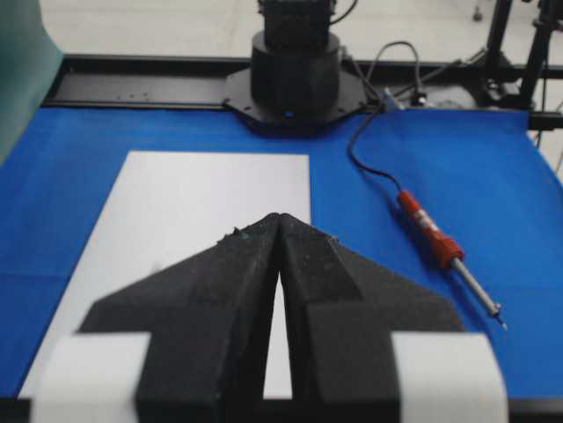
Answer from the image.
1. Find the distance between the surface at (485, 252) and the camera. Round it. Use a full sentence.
The surface at (485, 252) has a depth from the camera of 0.51 metres.
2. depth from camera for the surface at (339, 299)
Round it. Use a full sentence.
The camera sees the surface at (339, 299) at a depth of 0.08 metres.
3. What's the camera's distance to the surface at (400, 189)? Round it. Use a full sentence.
In camera coordinates, the surface at (400, 189) has a depth of 0.57 metres.
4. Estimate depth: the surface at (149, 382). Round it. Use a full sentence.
The picture puts the surface at (149, 382) at a depth of 0.06 metres.
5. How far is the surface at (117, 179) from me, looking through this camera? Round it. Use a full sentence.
The depth of the surface at (117, 179) is 0.60 metres.
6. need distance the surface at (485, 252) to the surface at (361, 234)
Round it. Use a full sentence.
The segment joining the surface at (485, 252) and the surface at (361, 234) has a length of 0.11 metres.
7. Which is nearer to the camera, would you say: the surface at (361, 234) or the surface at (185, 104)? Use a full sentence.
Between the surface at (185, 104) and the surface at (361, 234), the nearer to the camera turns out to be the surface at (361, 234).
